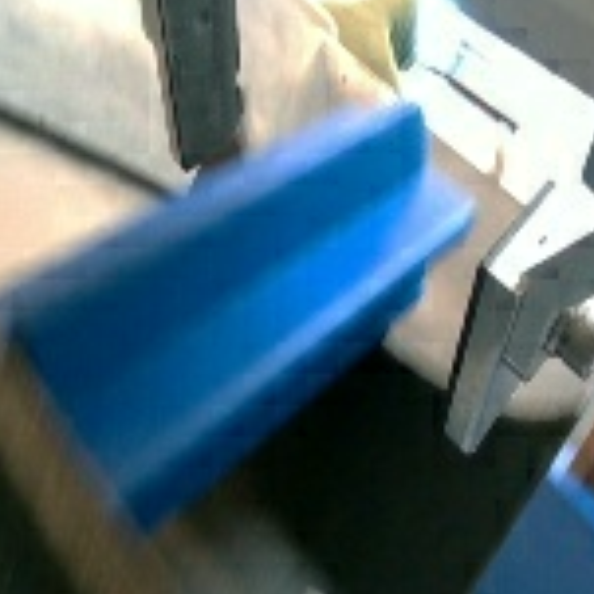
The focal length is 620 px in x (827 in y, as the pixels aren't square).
Operator: distance the point at (100, 521) and the point at (49, 241)
Give it in meters.
Robot: Best guess: 0.182 m.
Operator: Is the point at (269, 202) further back in the scene than the point at (100, 521)? (Y/N)
Robot: Y.
Operator: What distance separates the point at (49, 241) from the camera? Give it in meters.
Robot: Its depth is about 0.234 m.
Operator: If I'm looking through this camera, how far away is the point at (442, 359)? Give it in meters.
Robot: Close to 0.158 m.
Operator: For this image, determine the depth of the point at (285, 359). Give it in meters.
Robot: That's 0.111 m.
Operator: Find the depth of the point at (426, 458). Give it in meters.
Robot: Roughly 0.150 m.
Operator: In this picture, how far from the camera is the point at (434, 214)? Give it in meters.
Robot: Around 0.143 m.
Operator: What's the straight distance from the point at (285, 359) over to the point at (442, 359)? Give it in meters.
Robot: approx 0.062 m
